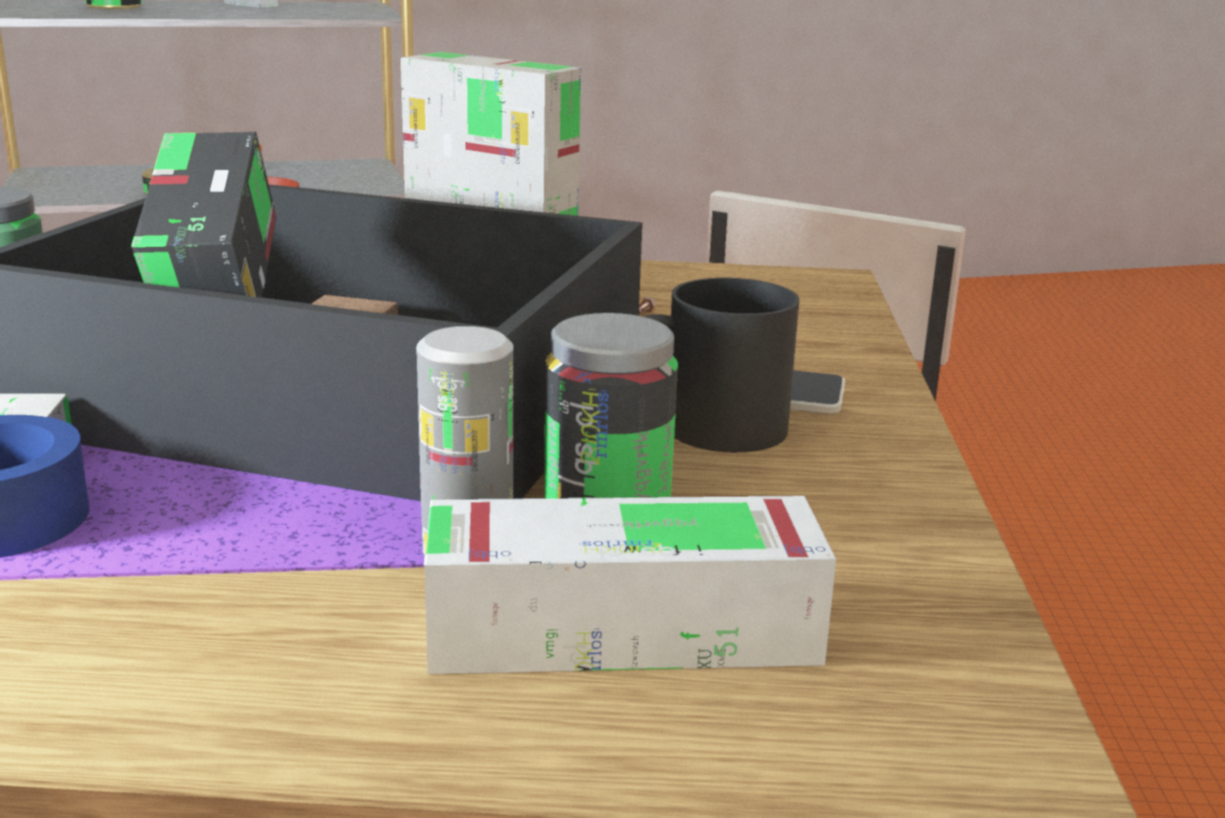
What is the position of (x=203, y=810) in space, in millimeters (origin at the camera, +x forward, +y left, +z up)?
(570, 180, -177)

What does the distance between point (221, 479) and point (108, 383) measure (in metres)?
0.10

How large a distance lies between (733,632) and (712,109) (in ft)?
12.52

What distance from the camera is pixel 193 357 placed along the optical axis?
2.767 feet

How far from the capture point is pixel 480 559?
636mm

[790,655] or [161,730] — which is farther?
[790,655]

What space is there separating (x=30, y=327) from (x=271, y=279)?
0.961 ft

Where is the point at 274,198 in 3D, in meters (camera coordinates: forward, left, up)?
(1.116, 0.291, 0.181)

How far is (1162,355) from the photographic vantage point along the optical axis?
13.302 feet

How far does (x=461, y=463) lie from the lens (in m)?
0.72

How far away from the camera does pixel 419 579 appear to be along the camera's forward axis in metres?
0.74

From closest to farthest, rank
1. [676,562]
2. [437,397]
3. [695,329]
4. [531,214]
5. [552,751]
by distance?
1. [552,751]
2. [676,562]
3. [437,397]
4. [695,329]
5. [531,214]

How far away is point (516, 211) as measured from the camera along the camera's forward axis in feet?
3.48

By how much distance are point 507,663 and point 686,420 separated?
0.32 metres

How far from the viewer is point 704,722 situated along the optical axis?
62.5 centimetres

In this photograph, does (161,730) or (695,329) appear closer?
(161,730)

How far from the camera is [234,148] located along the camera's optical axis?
0.91 metres
